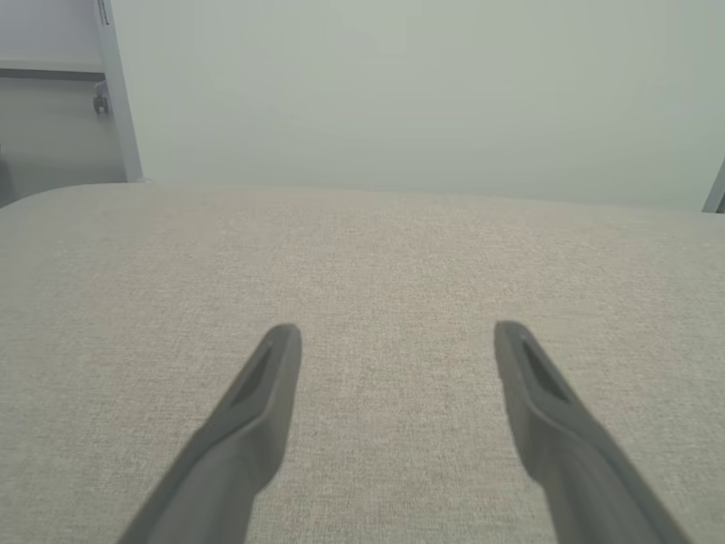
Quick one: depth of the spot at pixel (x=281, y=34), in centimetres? It's 67.3 cm away.
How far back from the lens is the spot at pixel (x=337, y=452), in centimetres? Its depth is about 22.7 cm.
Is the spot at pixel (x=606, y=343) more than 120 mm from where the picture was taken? yes
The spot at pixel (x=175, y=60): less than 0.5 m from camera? no
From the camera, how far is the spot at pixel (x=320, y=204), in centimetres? Roughly 45.7 cm.
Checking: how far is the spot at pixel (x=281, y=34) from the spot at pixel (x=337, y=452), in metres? Close to 0.611 m.
